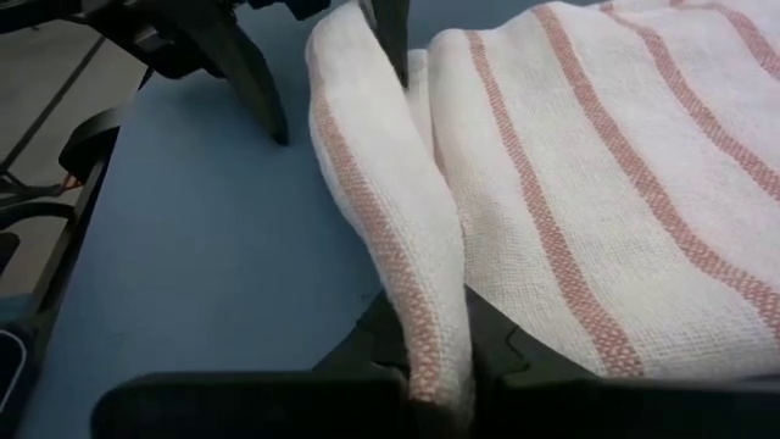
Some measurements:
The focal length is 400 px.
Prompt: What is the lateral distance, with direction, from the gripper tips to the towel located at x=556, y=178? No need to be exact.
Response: Right by 5 cm.

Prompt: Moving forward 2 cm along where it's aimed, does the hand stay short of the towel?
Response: Yes.

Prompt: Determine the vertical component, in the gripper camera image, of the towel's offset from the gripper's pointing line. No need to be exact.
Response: Up by 2 cm.

